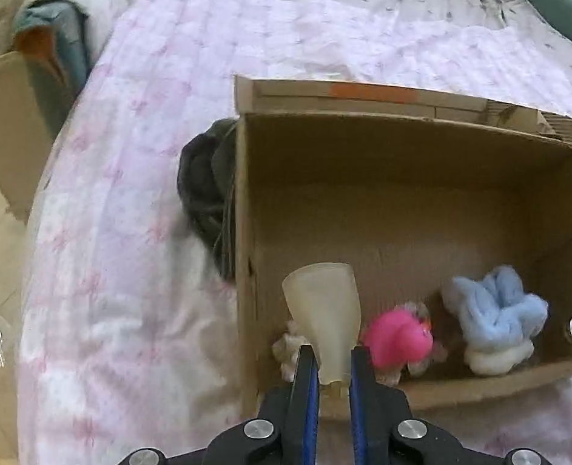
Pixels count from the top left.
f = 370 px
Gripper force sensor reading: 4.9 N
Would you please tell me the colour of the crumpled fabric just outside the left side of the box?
The crumpled fabric is dark grey or black.
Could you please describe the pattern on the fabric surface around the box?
Faint pink patches on white
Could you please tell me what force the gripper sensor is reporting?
The gripper force sensor is reporting 4.9 N.
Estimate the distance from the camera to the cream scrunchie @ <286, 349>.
Approximately 26.9 cm
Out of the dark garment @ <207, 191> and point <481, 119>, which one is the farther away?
Point <481, 119>
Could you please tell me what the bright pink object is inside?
The open cardboard box
